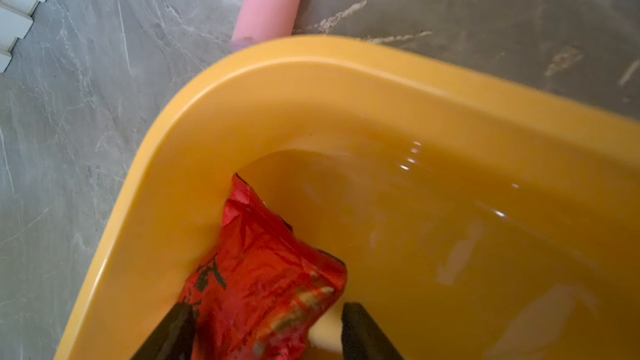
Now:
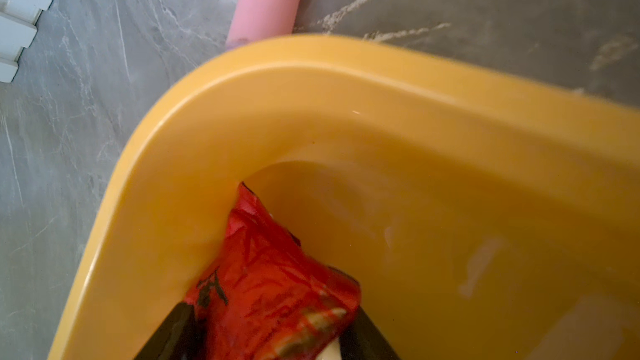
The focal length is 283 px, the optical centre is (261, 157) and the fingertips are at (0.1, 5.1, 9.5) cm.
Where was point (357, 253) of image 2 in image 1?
[345, 238]
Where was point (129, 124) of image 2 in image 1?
[129, 116]
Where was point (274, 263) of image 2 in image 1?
[268, 248]
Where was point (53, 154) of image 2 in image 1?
[49, 145]
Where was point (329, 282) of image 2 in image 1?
[319, 263]
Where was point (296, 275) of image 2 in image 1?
[288, 258]
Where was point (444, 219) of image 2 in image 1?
[424, 204]
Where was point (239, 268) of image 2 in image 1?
[236, 254]
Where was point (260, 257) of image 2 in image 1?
[255, 243]
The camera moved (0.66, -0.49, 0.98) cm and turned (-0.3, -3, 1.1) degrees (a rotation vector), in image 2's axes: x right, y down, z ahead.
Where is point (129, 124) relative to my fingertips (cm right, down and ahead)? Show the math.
In image 1: (129, 116)
Lens distortion: small
With the camera's turn undone = (129, 116) rotated by (0.3, 3, -1.1) degrees = (146, 118)
Disparity in x = 146 − 129 = 17 px
Pixels from centre = 146 − 261 = -115 px
Depth = (focal length × move right − pixels from centre × move ahead) ÷ disparity = (283 × 0.66 − (-115) × 0.98) ÷ 17 = (186.78 − (-112.7)) ÷ 17 = 299.48 ÷ 17 = 17.6 cm
Right of the camera ≈ -8.3 cm
Down from the camera ≈ -1.9 cm
From the fingertips = (right, down, depth) − fingertips = (-8.3, -1.9, 17.6) − (0.1, 5.1, 9.5) = (-8.4, -7.0, 8.1) cm
Between the fingers? no
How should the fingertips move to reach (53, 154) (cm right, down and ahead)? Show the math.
In image 1: (49, 145)
Lens distortion: small
With the camera's turn undone = (49, 145) rotated by (0.3, 3, -1.1) degrees = (71, 148)
Disparity in x = 71 − 53 = 18 px
Pixels from centre = 71 − 261 = -190 px
Depth = (focal length × move right − pixels from centre × move ahead) ÷ disparity = (283 × 0.66 − (-190) × 0.98) ÷ 18 = (186.78 − (-186.2)) ÷ 18 = 372.98 ÷ 18 = 20.7 cm
Right of the camera = (x − centre x) × depth ÷ focal length = (53 − 261) × 20.7 ÷ 283 = -15.2 cm
Down from the camera = (y − centre y) × depth ÷ focal length = (154 − 157) × 20.7 ÷ 283 = -0.2 cm
From the fingertips = (right, down, depth) − fingertips = (-15.2, -0.2, 20.7) − (0.1, 5.1, 9.5) = (-15.3, -5.3, 11.2) cm
Between the fingers? no
